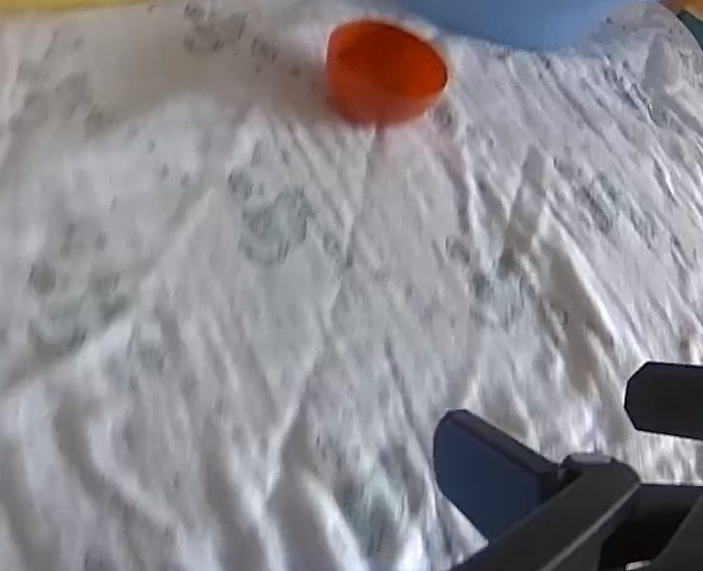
Is the spot at pixel (241, 556) or the spot at pixel (125, 298) the nearer one?
Answer:
spot at pixel (241, 556)
Which is farther from the spot the photo was taken from, the spot at pixel (419, 258) or the spot at pixel (543, 559)?
Answer:
spot at pixel (419, 258)
How far into the scene is the spot at pixel (388, 423), counting from the camera? (in centimetres) Just the number.
Answer:
28.8
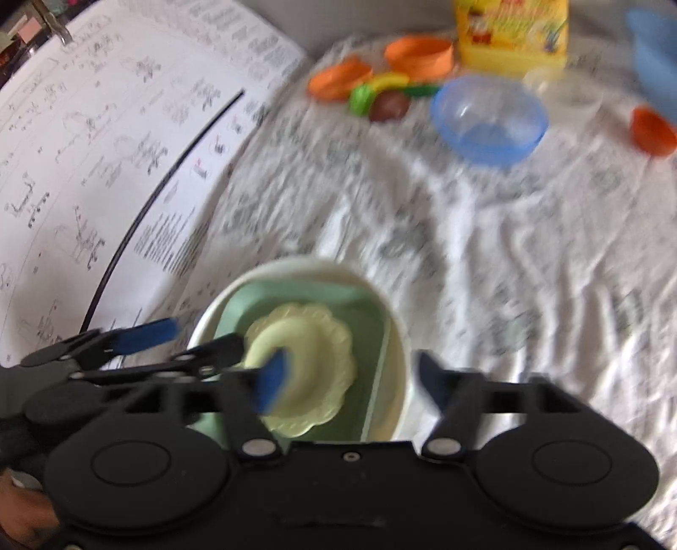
Is the spot at pixel (194, 96) or the spot at pixel (434, 329) the nearer one?
Answer:
spot at pixel (434, 329)
Which is farther from the spot the photo was taken from, the spot at pixel (266, 236) or the spot at pixel (407, 272)?
Answer:
spot at pixel (266, 236)
How far into the scene is the spot at pixel (160, 334), counting from the camera? (in centimetres) Just the number.
Answer:
20.1
